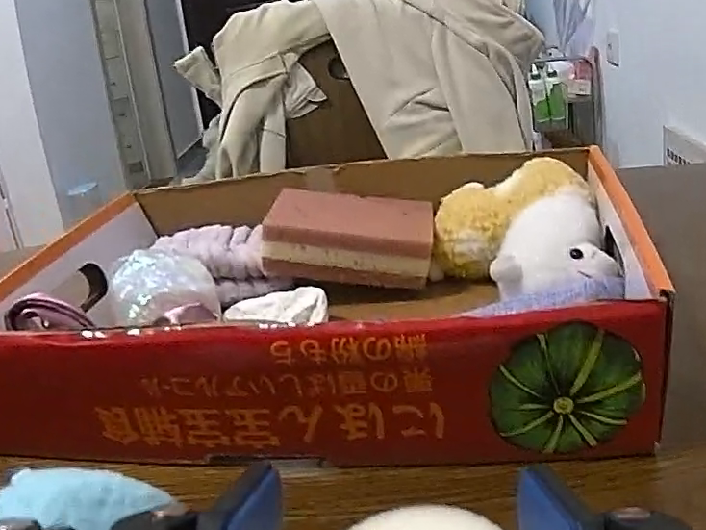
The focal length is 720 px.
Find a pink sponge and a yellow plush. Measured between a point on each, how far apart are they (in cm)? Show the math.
Pink sponge: pixel (348, 239), depth ≈ 40.9 cm
Yellow plush: pixel (512, 202), depth ≈ 40.1 cm
Offset across the image ≈ 9.5 cm
Depth offset = 40.9 - 40.1 = 0.8 cm
Total distance = √(offset across the image² + depth offset²) = √(9.5² + 0.8²) = 9.5 cm
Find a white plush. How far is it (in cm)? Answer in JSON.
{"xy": [555, 253], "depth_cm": 35.4}
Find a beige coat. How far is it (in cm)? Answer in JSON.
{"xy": [401, 70], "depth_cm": 108.0}
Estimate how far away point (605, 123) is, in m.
1.942
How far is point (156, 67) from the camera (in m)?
3.860
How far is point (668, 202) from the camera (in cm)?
54.6
